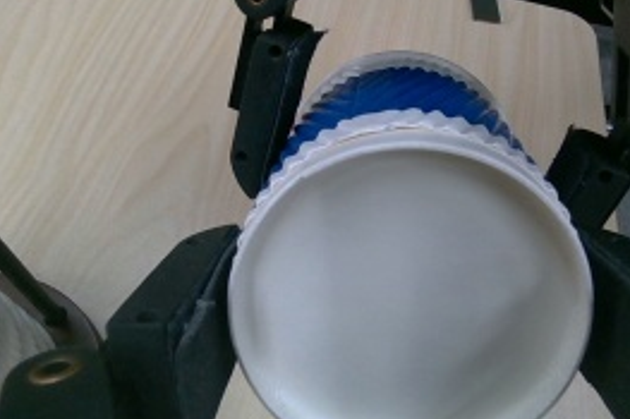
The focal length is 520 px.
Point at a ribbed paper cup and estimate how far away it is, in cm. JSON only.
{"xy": [410, 286], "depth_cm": 8.5}
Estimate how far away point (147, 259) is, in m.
0.24
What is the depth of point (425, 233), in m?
0.08
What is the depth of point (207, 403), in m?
0.08
